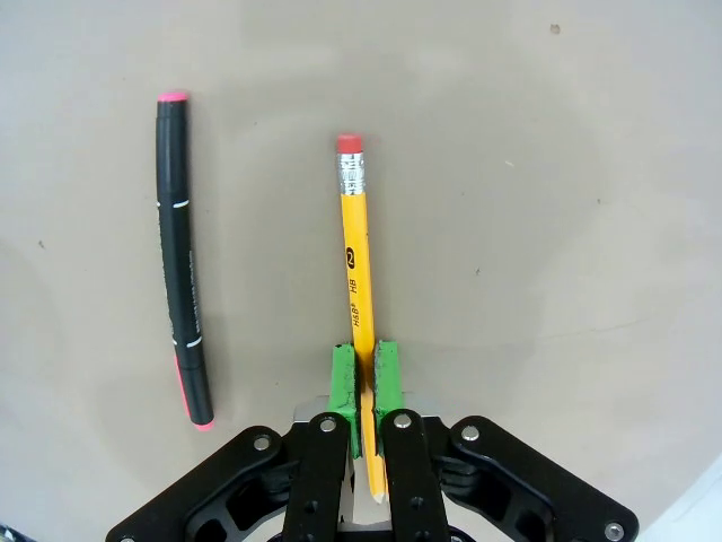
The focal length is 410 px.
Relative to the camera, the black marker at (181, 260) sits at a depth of 12.3 centimeters.
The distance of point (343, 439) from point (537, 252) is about 9.2 centimeters.
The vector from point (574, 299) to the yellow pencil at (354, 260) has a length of 8.8 centimeters.
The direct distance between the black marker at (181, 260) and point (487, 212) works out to 10.1 centimeters.
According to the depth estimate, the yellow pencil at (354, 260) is 12.7 centimeters from the camera.
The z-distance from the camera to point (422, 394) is 16.4 centimeters.
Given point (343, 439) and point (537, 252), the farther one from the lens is point (537, 252).
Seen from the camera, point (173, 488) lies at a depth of 7.8 centimeters.
